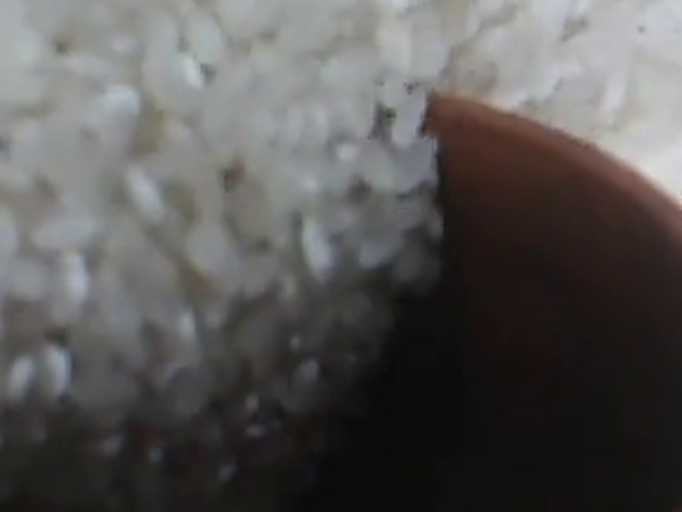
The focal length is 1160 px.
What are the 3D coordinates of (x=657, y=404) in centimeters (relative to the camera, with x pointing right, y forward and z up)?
(2.5, 9.8, -1.2)

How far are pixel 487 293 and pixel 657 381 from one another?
0.02 m

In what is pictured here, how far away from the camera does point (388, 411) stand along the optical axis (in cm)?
11.8

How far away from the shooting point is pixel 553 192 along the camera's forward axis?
0.10 meters

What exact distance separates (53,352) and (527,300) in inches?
1.67

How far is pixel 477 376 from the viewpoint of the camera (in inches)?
4.43

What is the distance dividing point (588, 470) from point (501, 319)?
0.049 ft

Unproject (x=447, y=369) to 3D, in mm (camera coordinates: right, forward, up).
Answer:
(10, 114, -11)

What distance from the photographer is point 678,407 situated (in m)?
0.10

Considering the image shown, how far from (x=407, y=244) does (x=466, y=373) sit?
1.4 cm

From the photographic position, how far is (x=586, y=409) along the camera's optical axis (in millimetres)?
106

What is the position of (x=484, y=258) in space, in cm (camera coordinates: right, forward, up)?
(1.3, 10.8, 0.0)

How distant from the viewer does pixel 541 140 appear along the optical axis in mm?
102

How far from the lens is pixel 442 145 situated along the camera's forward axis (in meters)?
0.11

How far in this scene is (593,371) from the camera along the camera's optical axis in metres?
0.10

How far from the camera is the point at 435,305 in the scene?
11.2 cm
